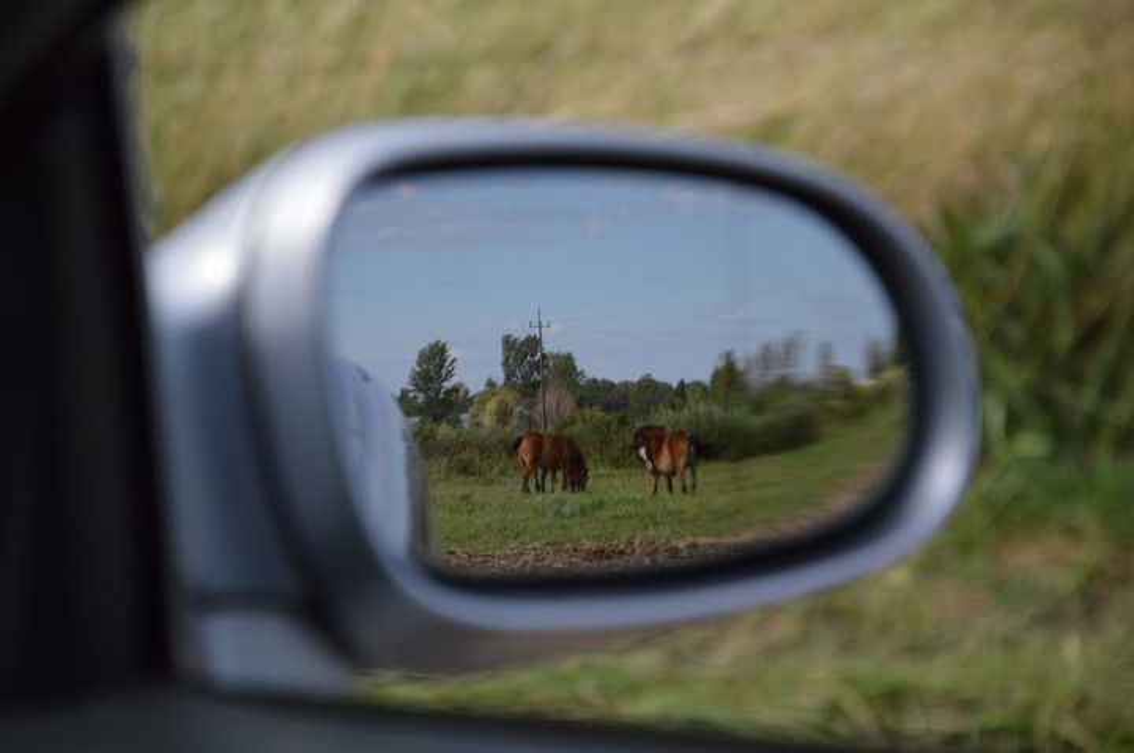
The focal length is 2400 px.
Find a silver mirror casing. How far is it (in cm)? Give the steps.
Location: (350, 536)
Edges: (167, 454), (974, 366)
Apparent span = sqrt((974 - 167)**2 + (454 - 366)**2) = 812 px
Real span ~ 24.0 cm
Depth = focal length * real span / apparent span = 2400 * 24.0 / 812 = 70.9 cm
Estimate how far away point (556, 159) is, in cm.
82.2
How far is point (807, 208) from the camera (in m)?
0.93
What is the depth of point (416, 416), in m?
0.74
